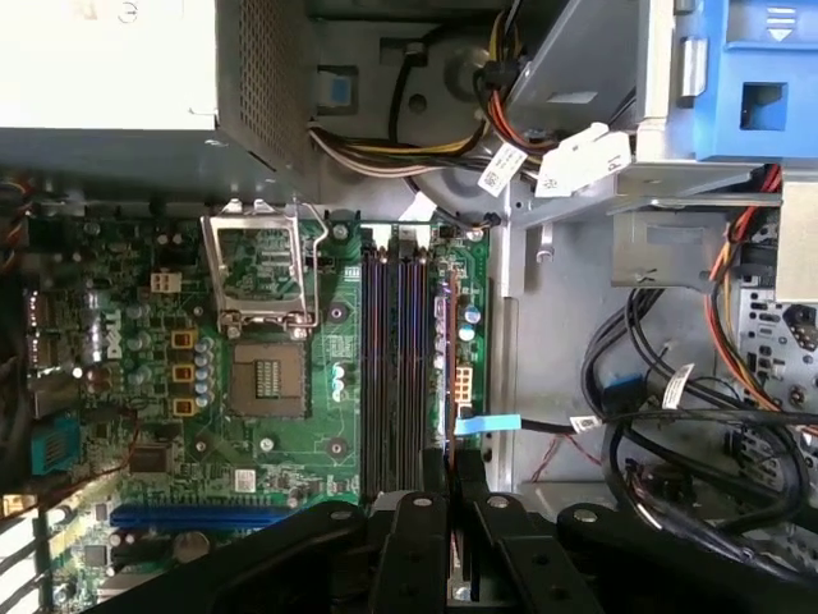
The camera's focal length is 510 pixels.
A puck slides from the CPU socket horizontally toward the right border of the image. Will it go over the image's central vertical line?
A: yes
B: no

A

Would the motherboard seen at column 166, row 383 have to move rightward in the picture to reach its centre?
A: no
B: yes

B

